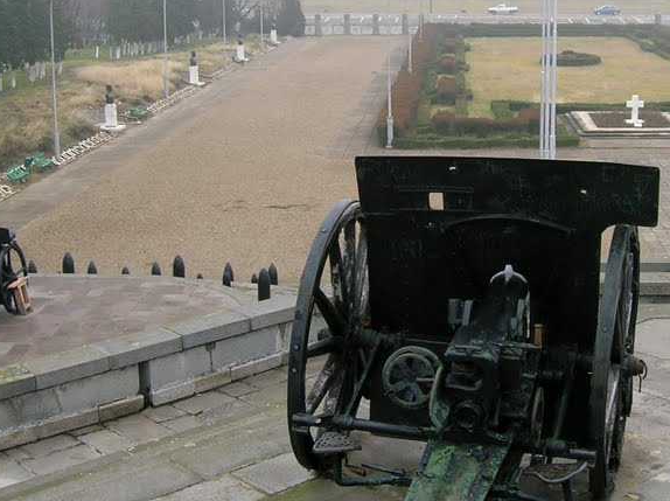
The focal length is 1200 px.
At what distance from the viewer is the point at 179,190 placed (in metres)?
30.9

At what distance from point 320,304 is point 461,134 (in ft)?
106

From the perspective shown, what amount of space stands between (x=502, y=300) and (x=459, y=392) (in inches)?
32.9

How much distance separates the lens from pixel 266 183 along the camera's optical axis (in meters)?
31.2

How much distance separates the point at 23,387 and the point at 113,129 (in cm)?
3330

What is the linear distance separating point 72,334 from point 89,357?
4.62m

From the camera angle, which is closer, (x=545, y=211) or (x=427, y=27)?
(x=545, y=211)

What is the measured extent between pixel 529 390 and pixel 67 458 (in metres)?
4.00

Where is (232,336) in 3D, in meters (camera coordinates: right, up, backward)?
(-0.85, -0.72, -10.19)

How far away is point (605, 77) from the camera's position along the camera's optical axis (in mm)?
52392

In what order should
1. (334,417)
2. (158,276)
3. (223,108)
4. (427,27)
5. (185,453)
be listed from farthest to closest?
(427,27) > (223,108) > (158,276) > (185,453) > (334,417)

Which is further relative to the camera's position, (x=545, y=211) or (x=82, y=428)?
(x=82, y=428)

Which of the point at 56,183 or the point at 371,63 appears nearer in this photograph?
the point at 56,183

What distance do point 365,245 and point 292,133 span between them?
105 feet

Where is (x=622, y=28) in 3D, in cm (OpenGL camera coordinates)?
(1836, 1415, -7536)

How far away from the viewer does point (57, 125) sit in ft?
126

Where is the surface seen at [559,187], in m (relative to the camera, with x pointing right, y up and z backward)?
(1.26, 0.35, -6.70)

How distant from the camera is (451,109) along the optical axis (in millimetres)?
43220

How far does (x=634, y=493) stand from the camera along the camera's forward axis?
7.07m

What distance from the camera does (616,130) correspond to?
37878 mm

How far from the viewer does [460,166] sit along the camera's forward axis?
6.88m

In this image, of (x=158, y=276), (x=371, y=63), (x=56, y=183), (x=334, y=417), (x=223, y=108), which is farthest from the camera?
(x=371, y=63)

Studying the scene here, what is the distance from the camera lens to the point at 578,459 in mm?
6296
